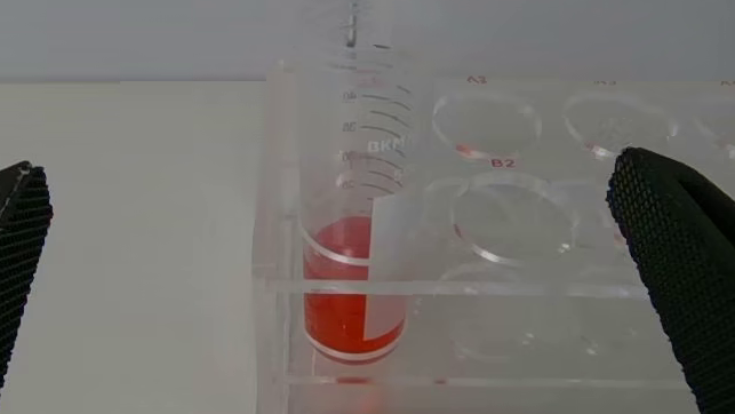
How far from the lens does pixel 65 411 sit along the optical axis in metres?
0.21

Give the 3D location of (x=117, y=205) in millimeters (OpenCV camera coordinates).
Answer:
(-95, -1, 272)

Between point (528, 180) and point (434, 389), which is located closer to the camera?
point (434, 389)

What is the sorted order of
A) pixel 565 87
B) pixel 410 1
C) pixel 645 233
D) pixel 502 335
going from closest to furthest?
pixel 645 233 → pixel 502 335 → pixel 410 1 → pixel 565 87

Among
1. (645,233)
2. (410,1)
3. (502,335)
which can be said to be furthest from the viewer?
(410,1)

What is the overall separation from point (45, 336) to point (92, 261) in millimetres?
33

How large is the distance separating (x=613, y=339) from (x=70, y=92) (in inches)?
9.52

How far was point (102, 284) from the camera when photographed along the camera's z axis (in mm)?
246

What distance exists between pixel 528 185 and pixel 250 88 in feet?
0.43

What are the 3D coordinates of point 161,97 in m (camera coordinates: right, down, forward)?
(-0.092, -0.049, 0.322)

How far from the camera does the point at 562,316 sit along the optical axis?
22.5 cm

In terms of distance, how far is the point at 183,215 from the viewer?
27.1 centimetres

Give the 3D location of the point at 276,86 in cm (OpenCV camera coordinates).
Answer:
(-4.0, -5.2, 32.0)

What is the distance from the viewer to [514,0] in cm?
31.9

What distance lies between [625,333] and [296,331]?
9.8 centimetres

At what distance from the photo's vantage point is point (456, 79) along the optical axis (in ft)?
1.12

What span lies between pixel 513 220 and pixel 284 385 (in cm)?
9.9

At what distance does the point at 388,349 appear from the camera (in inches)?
7.98

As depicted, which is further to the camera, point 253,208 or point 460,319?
point 253,208

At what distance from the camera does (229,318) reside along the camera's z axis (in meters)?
0.24

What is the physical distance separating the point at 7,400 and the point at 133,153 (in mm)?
116

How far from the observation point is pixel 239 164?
295 mm

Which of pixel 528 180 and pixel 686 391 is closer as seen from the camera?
pixel 686 391
